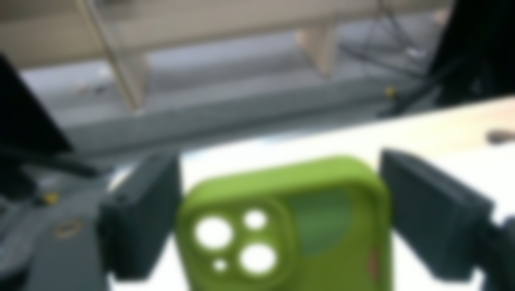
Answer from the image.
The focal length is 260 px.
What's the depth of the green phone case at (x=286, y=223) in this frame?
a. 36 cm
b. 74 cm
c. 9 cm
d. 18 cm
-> c
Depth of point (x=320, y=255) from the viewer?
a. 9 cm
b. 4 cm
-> a
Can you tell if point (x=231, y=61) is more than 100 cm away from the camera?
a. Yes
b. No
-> a
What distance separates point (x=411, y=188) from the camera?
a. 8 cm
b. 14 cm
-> a
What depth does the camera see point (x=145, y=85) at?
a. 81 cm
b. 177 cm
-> b
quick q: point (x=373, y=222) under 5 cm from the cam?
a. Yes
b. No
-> b
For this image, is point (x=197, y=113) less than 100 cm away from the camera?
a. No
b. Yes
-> a
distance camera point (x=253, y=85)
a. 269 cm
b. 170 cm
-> b
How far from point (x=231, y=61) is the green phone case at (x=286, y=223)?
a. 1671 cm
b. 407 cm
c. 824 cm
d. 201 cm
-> d
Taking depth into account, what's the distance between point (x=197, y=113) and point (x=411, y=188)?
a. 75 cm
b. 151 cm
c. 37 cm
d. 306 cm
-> b
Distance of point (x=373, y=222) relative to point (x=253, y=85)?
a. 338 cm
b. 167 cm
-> b
